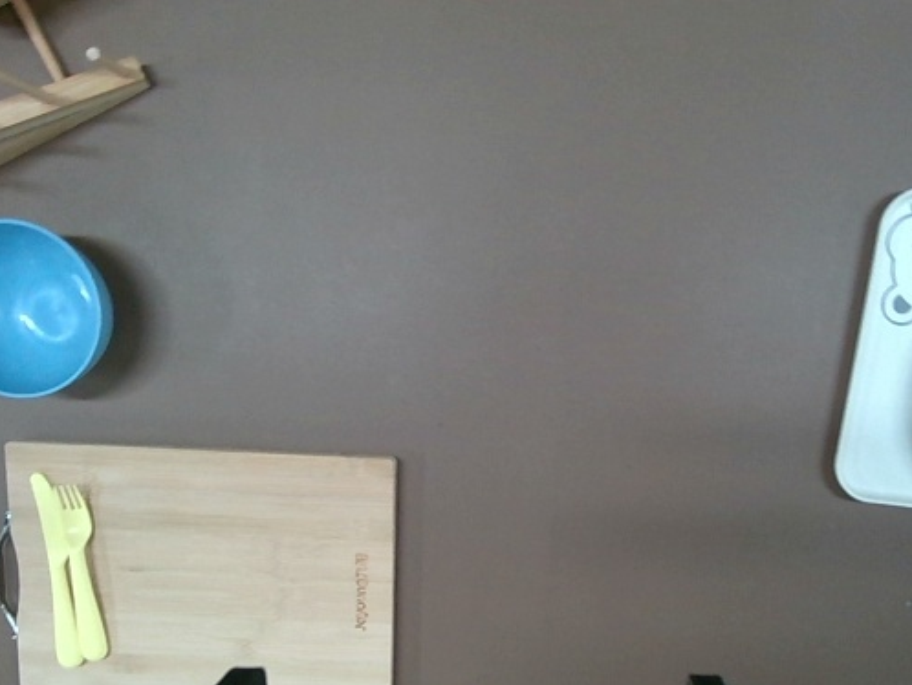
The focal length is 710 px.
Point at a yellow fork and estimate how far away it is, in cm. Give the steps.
Position in the image: (74, 511)
Opposite edges: (71, 486), (97, 659)
Apparent size = √((97 − 71)² + (659 − 486)²) = 175 px
Real size ≈ 15.5 cm
Distance from the camera = focal length × real size / apparent size = 710 × 15.5 / 175 = 62.9 cm
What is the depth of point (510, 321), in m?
0.602
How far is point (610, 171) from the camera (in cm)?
58.6
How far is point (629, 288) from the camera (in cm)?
60.0
